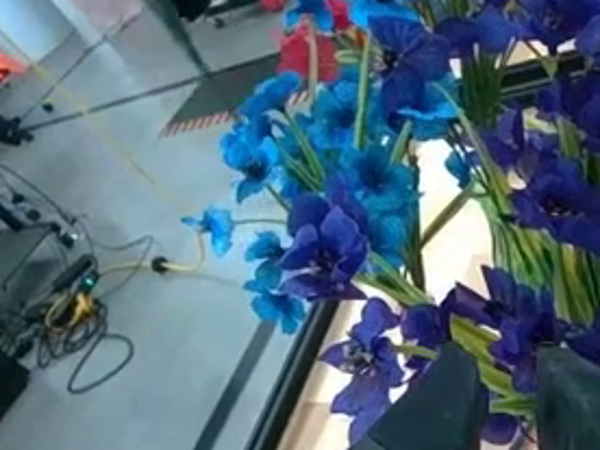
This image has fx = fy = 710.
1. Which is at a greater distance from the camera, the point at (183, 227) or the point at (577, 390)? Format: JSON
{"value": "point at (183, 227)"}
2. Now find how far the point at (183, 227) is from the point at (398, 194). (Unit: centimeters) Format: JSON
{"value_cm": 273}
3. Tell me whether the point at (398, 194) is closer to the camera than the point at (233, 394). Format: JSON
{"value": true}
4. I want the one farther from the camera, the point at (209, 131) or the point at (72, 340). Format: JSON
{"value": "point at (209, 131)"}
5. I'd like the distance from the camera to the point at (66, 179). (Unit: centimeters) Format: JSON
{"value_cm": 408}
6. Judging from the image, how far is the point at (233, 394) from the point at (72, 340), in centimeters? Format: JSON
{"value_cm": 99}
